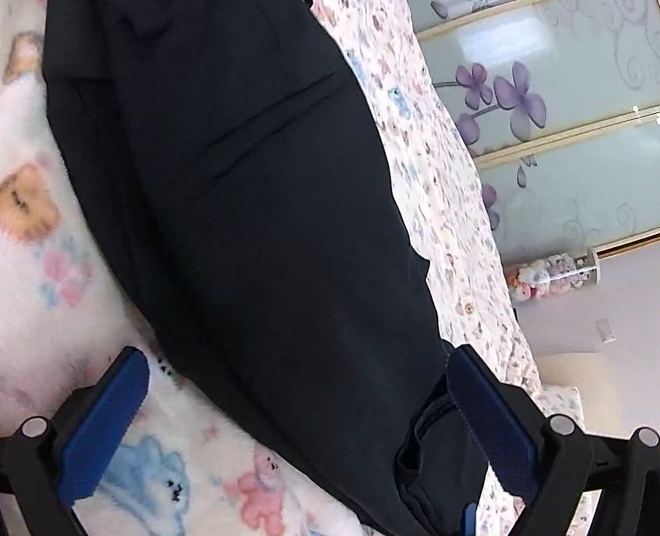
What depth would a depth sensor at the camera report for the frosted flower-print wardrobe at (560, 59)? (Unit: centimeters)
About 154.1 centimeters from the camera.
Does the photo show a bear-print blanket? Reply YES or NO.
YES
